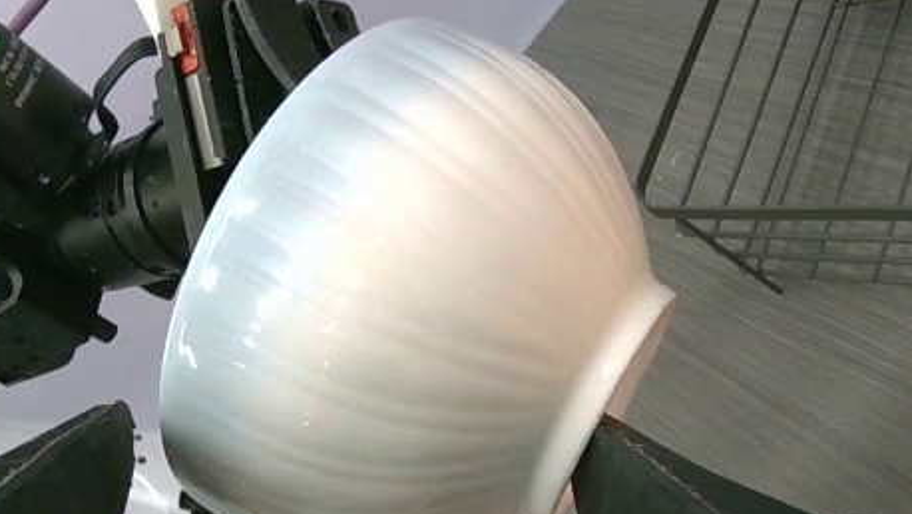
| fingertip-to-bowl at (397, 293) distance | 0.039 m |
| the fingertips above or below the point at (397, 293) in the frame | below |
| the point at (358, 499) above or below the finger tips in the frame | below |
